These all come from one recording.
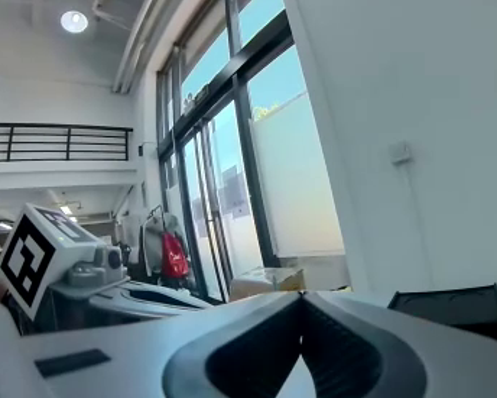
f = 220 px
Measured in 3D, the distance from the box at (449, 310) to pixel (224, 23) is 3.5 metres.
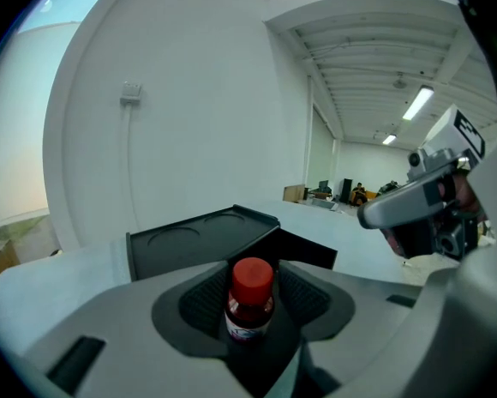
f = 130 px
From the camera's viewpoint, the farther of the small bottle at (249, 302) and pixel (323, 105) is pixel (323, 105).
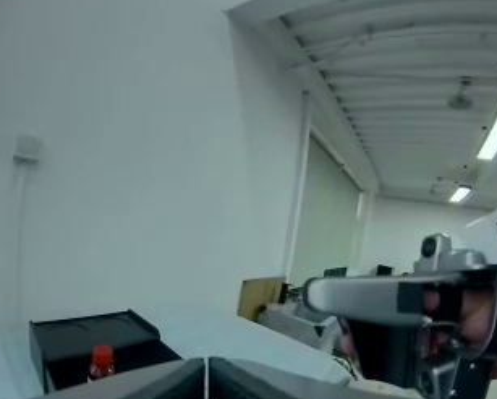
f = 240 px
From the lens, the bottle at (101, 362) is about 0.3 metres away.
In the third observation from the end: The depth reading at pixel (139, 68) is 4.5 metres.
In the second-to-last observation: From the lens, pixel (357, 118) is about 2.4 metres away.
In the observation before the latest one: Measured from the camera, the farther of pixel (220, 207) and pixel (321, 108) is pixel (321, 108).
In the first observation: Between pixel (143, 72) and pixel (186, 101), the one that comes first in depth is pixel (186, 101).
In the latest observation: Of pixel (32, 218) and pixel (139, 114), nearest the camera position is pixel (32, 218).
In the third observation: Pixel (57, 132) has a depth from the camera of 0.7 metres.
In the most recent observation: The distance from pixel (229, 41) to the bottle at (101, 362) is 1.6 metres.
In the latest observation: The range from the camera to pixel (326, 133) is 2.8 metres.
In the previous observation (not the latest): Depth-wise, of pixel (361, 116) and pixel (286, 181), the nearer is pixel (286, 181).
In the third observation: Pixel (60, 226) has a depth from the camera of 0.7 metres.
